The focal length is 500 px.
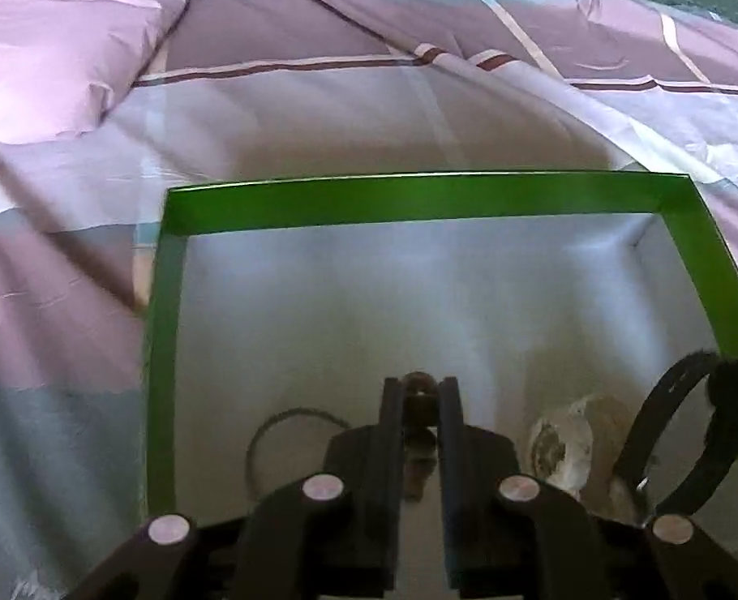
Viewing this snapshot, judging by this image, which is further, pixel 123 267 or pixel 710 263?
pixel 123 267

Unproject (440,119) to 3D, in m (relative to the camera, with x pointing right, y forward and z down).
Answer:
(0.051, 0.344, -0.131)

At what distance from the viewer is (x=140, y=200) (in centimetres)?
29.6

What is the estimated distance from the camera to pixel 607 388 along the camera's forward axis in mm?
248

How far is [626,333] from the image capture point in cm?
26.5

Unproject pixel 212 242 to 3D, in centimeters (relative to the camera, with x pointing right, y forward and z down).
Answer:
(-7.9, 24.1, -2.8)

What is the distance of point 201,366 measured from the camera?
0.779ft

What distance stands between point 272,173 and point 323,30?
0.575ft

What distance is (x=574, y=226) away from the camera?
264mm

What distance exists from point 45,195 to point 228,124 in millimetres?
145

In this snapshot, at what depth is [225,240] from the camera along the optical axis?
242mm

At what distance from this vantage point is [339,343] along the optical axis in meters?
0.26

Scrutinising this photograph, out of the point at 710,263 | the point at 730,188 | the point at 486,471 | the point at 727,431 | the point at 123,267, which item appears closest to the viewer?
the point at 486,471

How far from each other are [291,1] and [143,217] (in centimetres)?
27.3

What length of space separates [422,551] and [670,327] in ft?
0.63

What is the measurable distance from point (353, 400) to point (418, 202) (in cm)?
10.1

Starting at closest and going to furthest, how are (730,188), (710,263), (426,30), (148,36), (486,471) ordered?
(486,471)
(710,263)
(730,188)
(148,36)
(426,30)

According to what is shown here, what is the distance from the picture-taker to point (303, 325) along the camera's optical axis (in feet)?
0.84

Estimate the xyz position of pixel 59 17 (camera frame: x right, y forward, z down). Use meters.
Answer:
(-0.245, 0.283, -0.208)

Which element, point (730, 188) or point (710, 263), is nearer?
point (710, 263)

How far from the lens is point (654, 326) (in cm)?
26.6

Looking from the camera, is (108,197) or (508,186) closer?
(508,186)

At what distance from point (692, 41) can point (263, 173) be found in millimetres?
507
